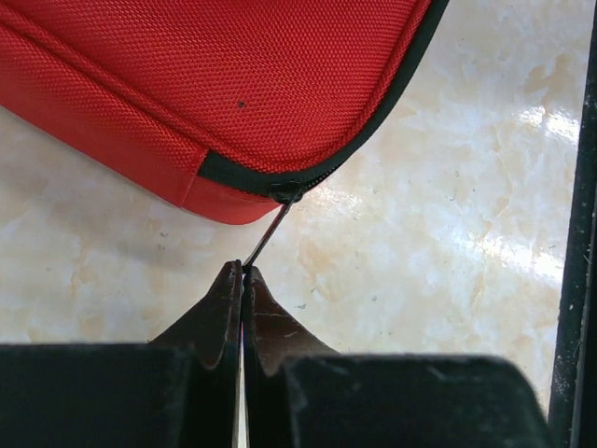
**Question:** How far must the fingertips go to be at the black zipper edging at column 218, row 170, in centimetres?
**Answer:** 4.0 cm

